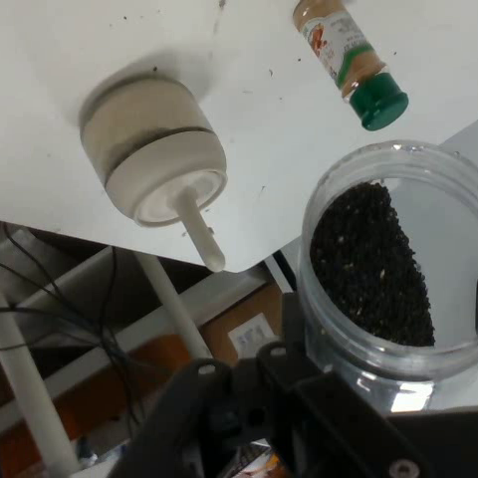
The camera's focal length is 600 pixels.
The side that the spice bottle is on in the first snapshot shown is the right.
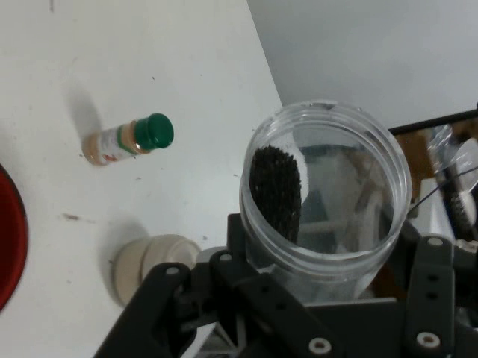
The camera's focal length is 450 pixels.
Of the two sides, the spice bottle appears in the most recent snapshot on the left.
